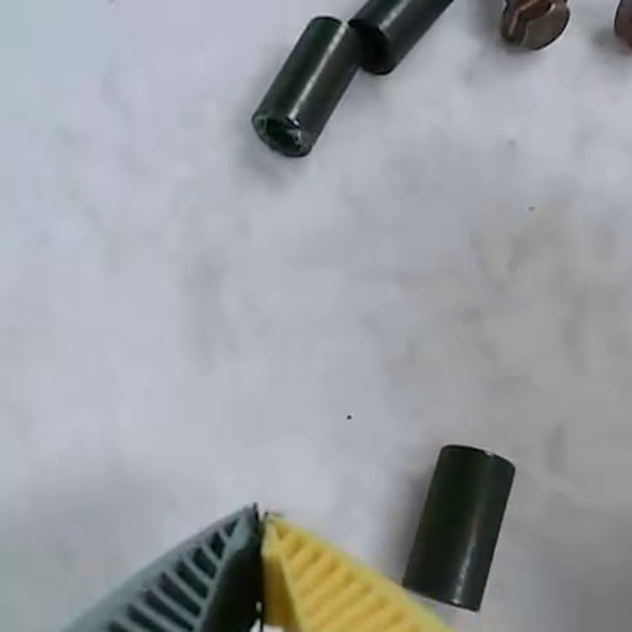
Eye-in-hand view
The loose sleeve near (x=461, y=526) sits 6 in from the camera.
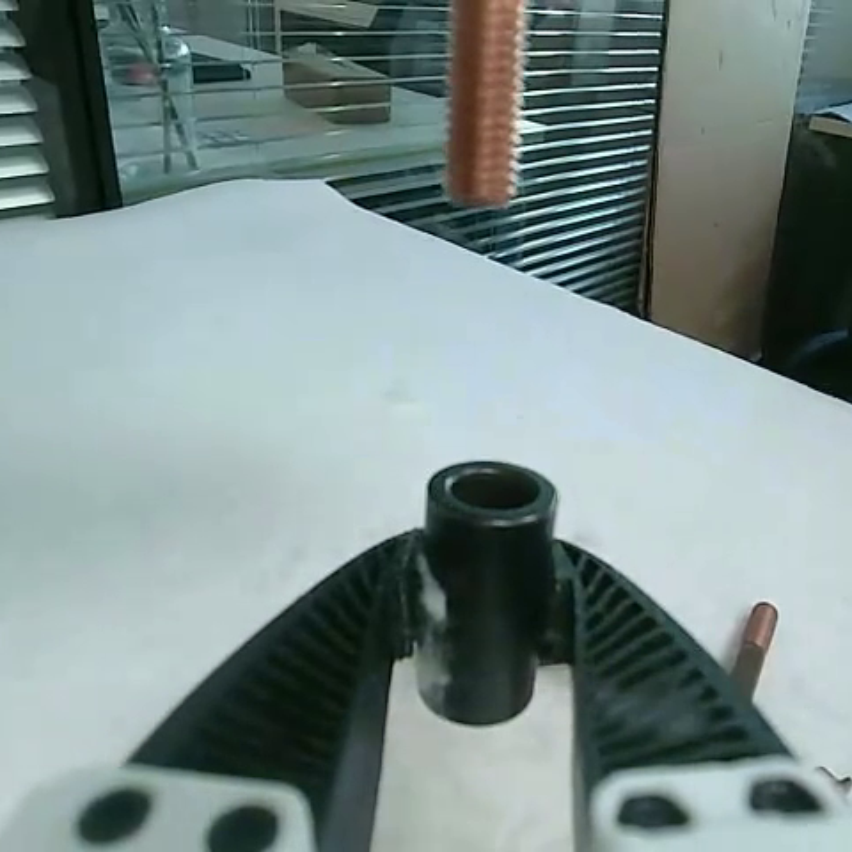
The short black cylindrical sleeve near (x=490, y=535) sits 5 in from the camera.
